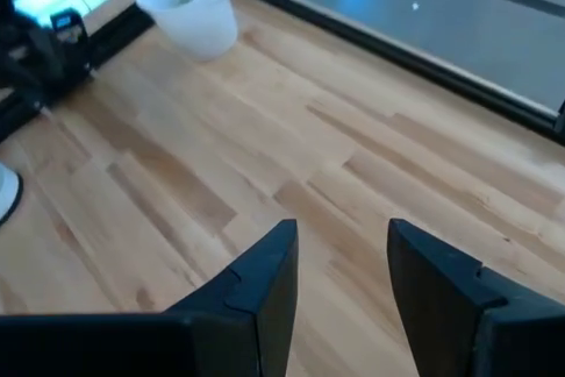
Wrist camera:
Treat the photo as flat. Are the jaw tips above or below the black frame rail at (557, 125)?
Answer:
In the photo, the jaw tips are below the black frame rail at (557, 125).
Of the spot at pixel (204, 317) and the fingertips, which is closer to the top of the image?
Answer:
The fingertips are closer to the top edge than the spot at pixel (204, 317).
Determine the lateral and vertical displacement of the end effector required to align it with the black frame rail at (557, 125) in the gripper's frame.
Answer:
Shift 28.0 centimeters to the right and 5.1 centimeters down.
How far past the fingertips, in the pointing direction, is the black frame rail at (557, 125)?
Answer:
Roughly 34.3 centimeters ahead of the tips.
